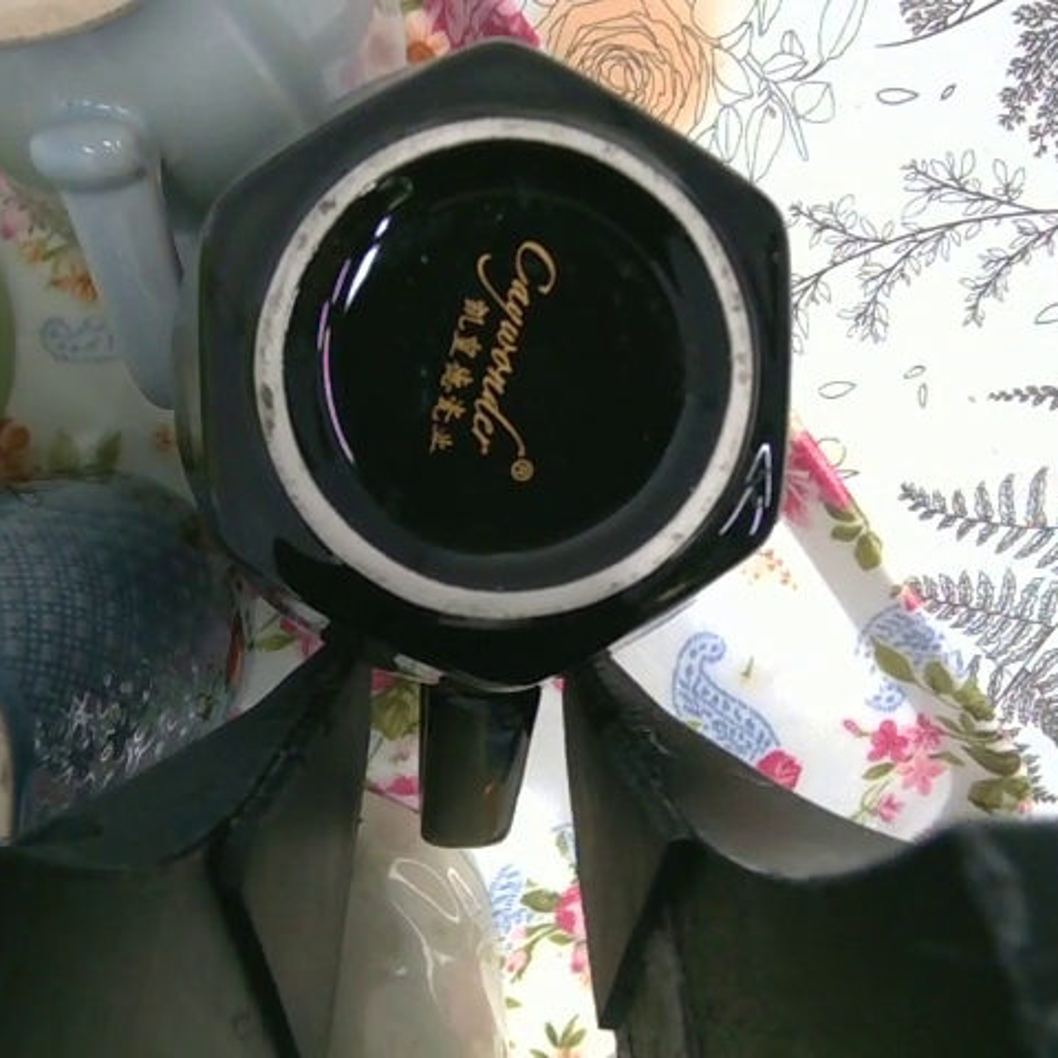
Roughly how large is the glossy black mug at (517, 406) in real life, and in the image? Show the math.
Physical size ≈ 6.0 cm
Opposite edges: (263, 583), (781, 223)
Size in the image = √((781 − 263)² + (583 − 223)²) = 631 px
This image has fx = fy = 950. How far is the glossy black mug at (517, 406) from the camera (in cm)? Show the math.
Depth = focal length × physical size / size in the image = 950 × 6.0 / 631 = 9.0 cm
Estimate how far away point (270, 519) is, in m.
0.090
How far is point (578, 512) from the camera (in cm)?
9.1
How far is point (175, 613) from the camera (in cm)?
16.0
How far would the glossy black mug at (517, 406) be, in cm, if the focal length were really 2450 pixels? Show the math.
Depth = focal length × physical size / size in the image = 2450 × 6.0 / 631 = 23.3 cm
